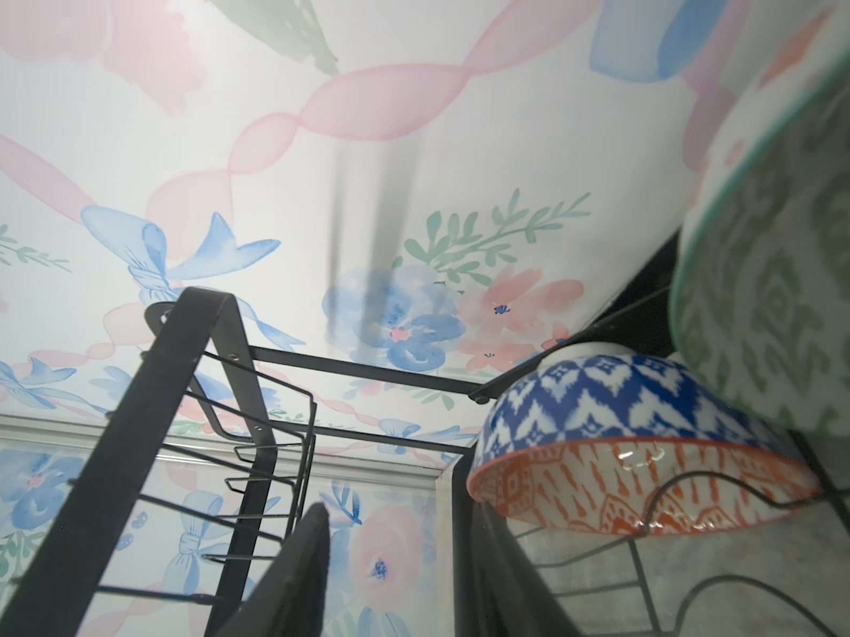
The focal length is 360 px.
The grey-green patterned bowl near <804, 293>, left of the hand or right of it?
right
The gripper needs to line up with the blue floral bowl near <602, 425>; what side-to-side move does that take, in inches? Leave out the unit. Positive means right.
2.5
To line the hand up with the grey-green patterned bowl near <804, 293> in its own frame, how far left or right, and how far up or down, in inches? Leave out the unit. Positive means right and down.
[4.6, -1.9]
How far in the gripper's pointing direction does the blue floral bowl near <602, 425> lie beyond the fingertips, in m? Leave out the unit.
0.022
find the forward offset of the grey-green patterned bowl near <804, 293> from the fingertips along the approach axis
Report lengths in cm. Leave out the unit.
3.1
